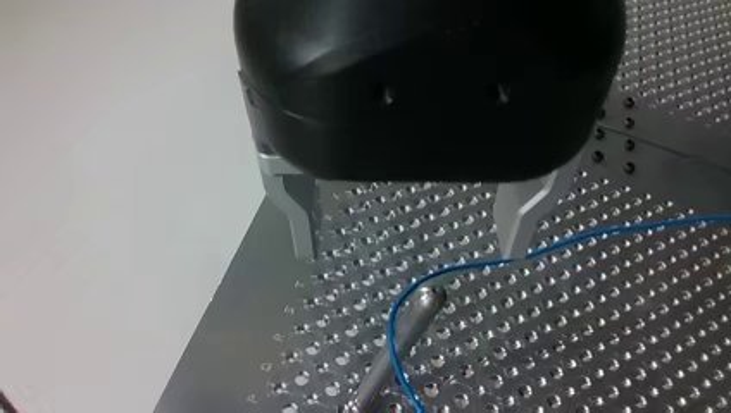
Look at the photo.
Query: From where the camera sits, does the point at (76, 391) lie nearer than the point at (178, 59)? Return JSON.
Result: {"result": true}
Query: I want to know how far the point at (685, 114) is from the camera. Answer in cm. Return JSON.
Result: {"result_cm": 53.5}
Query: Please identify which of the point at (476, 229) and the point at (619, 150) is nearest the camera. Return JSON.
Result: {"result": "point at (476, 229)"}
Query: Distance from camera: which is greater, the point at (649, 245) or the point at (52, 205)? Return JSON.
Result: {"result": "point at (649, 245)"}
Query: How far is the point at (649, 245) located from the point at (685, 114)? Answer in cm. Return JSON.
Result: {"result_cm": 18.8}
Query: Distance from the point at (619, 150) to the point at (476, 229)? Answer in cm. Return JSON.
Result: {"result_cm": 18.3}
Query: Any idea how far the point at (76, 391) is from the point at (178, 59)? Answer in cm. Return JSON.
Result: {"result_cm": 30.2}
